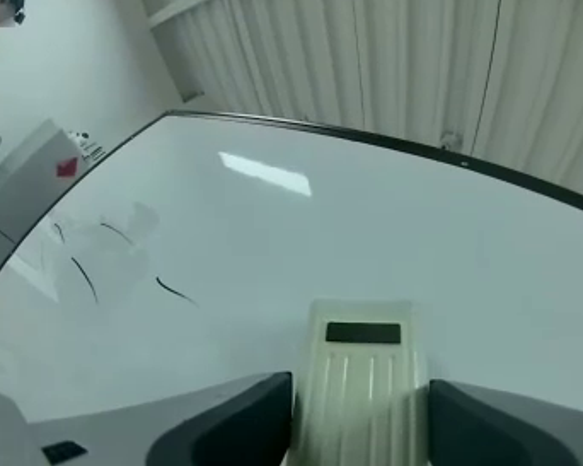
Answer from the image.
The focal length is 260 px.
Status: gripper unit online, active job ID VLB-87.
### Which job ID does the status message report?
The active job ID is VLB-87.

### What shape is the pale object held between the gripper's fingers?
Roughly rectangular

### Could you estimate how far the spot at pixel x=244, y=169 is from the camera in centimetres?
~27.1 centimetres

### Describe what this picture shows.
A gripper with dark fingers holds a pale, ridged object over a glossy white surface with a few dark marks on it, with pale ridged panels in the background.

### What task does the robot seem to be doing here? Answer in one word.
Wiping

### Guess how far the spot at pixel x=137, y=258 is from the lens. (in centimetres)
~22.5 centimetres

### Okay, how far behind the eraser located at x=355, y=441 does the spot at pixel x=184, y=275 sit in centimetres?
~11.8 centimetres

